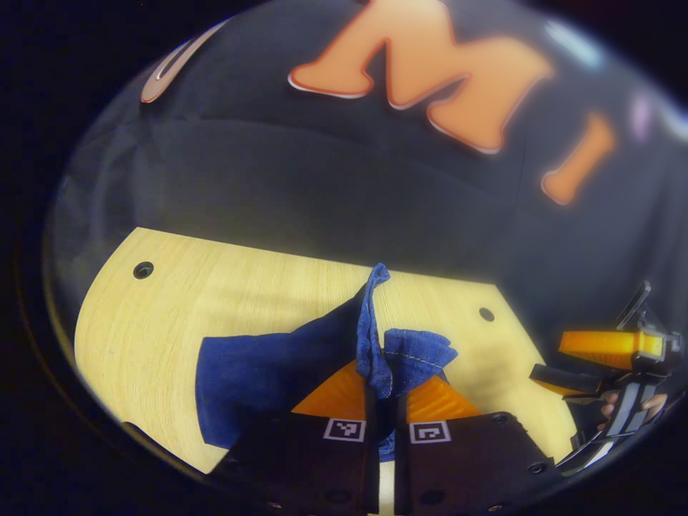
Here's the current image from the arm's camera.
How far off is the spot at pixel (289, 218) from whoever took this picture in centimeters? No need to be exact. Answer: 47
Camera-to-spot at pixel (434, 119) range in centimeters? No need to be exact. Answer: 28
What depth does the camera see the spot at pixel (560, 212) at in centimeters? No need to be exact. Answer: 33
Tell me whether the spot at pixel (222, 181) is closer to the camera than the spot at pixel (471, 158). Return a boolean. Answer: false
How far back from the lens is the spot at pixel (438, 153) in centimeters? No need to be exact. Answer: 34
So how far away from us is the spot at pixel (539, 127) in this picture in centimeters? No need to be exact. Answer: 23
